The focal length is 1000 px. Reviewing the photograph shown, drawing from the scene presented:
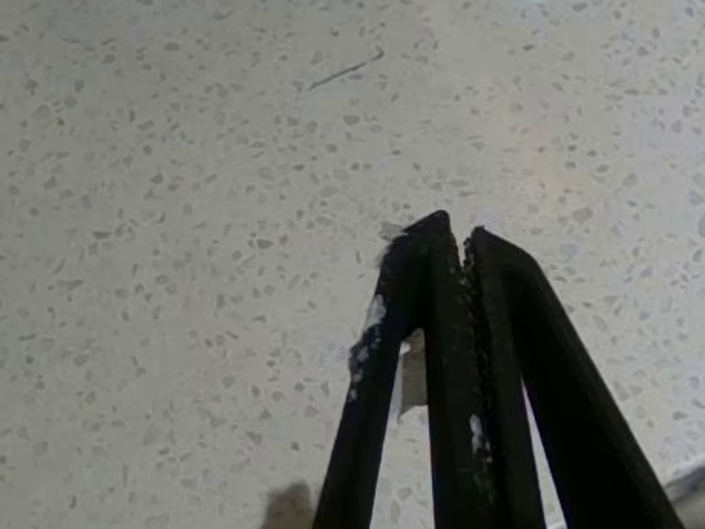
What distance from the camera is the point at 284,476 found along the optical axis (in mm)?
252

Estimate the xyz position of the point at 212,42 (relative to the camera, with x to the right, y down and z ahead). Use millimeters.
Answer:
(-45, -71, 320)

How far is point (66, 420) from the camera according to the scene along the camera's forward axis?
0.262m

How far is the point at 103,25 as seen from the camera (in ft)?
1.068

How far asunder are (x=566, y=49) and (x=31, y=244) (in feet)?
0.568

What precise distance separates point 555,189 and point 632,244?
27 millimetres

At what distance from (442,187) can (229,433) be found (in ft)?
0.310

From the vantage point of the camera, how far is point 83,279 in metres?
0.283

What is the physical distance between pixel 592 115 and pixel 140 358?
0.151 m

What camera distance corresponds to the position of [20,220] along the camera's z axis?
294mm

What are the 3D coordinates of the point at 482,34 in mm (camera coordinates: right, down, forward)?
(41, -73, 317)

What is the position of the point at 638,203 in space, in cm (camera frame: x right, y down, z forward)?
(8.2, -1.8, 28.5)

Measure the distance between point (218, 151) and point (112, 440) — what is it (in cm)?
9.3

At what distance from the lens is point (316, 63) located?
0.314 meters

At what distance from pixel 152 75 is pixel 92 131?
2.6 cm

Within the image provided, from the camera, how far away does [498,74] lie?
0.309m

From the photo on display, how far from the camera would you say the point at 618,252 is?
0.278 m

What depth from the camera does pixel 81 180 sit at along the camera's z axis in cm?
29.9
